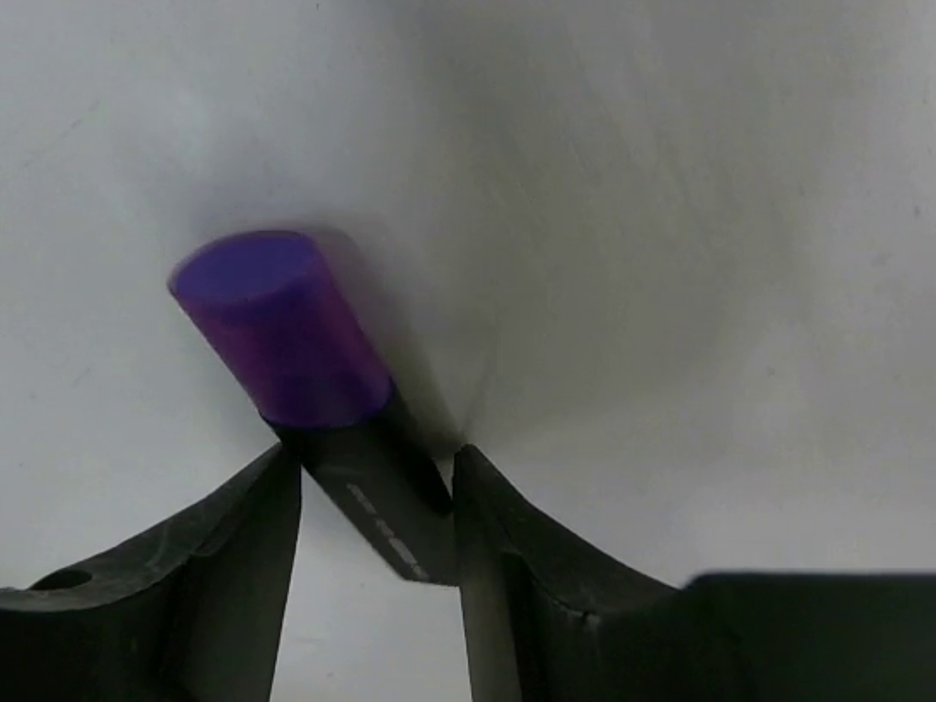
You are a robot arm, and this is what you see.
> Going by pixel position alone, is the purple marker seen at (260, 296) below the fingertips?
No.
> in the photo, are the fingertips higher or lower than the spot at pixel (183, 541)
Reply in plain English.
The fingertips are higher in the photo.
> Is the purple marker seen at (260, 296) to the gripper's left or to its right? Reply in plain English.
Horizontally, the purple marker is offset from the gripper to the left.
